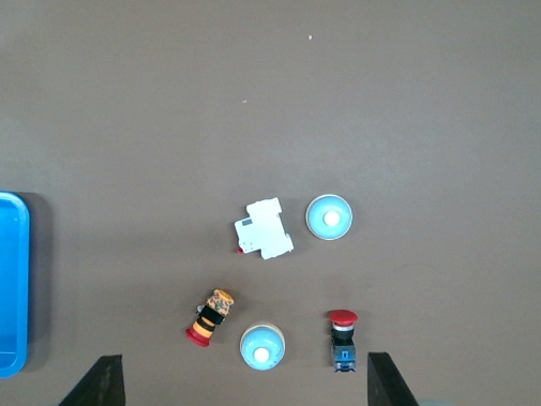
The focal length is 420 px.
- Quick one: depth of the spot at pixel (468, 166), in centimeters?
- Roughly 58.1cm.
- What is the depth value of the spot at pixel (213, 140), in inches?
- Roughly 23.3in.
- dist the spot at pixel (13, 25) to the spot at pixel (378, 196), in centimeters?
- 57.8cm
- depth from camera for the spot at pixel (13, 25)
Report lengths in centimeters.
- Around 59.6cm.
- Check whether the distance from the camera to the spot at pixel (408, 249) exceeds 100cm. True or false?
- false
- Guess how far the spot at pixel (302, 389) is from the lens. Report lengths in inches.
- Estimated at 23.5in.
